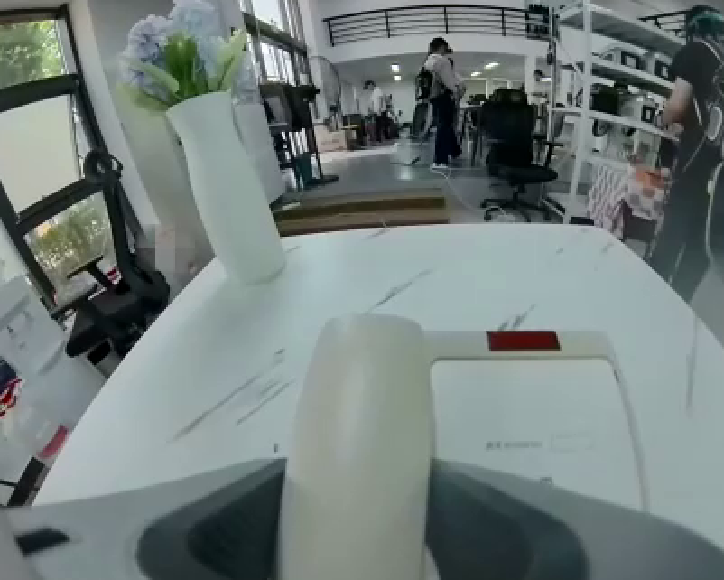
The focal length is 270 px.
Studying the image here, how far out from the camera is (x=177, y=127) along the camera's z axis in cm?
26.4

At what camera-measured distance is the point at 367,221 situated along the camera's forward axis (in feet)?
8.068

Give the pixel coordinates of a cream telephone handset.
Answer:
(360, 537)

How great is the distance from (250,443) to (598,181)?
7.847 ft

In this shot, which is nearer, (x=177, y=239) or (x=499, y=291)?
(x=499, y=291)

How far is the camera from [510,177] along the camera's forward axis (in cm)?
214.1

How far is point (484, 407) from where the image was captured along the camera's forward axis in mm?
107

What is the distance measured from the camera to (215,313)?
0.324m

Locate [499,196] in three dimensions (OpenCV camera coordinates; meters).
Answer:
(1.431, -1.022, 2.689)

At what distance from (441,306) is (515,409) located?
0.172 m

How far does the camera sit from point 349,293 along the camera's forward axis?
1.032 ft

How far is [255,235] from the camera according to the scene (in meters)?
0.346

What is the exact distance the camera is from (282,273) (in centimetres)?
38.0

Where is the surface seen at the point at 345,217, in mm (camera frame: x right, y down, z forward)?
(-154, -688, 2590)

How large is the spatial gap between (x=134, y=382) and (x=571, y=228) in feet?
2.155

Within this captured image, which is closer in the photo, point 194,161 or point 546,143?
point 194,161

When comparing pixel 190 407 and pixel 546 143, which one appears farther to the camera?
pixel 546 143

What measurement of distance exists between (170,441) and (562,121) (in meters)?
3.425
